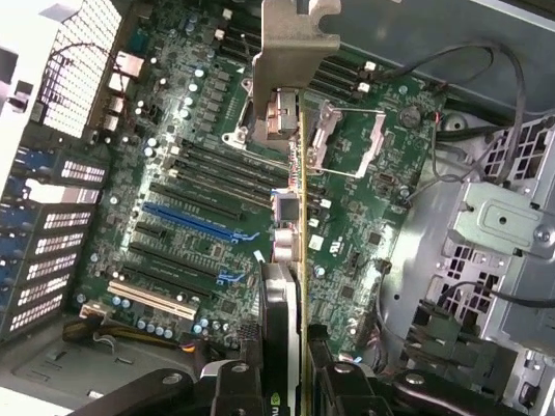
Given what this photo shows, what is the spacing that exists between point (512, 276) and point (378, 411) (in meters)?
0.302

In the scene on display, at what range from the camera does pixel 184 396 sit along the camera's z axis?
0.310 ft

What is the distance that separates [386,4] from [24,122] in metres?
0.266

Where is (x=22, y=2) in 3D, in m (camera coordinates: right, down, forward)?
(-0.259, -0.209, 0.401)

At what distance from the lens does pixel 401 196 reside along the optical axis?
1.335 ft

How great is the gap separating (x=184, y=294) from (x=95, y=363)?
0.101 m

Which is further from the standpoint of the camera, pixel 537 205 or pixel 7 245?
pixel 537 205

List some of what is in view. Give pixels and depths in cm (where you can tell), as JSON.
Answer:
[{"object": "gpu", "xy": [289, 290], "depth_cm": 13.8}, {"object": "green motherboard", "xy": [190, 176], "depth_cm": 38.9}, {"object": "bracket", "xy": [293, 48]}]

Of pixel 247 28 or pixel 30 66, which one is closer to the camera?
pixel 30 66

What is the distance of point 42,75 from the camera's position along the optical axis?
0.239 m

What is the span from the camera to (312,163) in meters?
0.393

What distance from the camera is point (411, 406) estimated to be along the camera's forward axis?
9.6 centimetres

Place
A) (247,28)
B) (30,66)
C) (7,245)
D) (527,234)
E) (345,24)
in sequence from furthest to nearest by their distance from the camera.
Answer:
1. (247,28)
2. (345,24)
3. (527,234)
4. (7,245)
5. (30,66)

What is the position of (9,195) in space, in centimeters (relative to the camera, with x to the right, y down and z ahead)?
(-18.2, -0.9, 26.9)

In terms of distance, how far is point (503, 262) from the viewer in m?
0.340

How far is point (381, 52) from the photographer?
0.386 meters

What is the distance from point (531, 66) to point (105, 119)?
0.363 meters

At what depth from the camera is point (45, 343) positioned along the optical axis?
312 millimetres
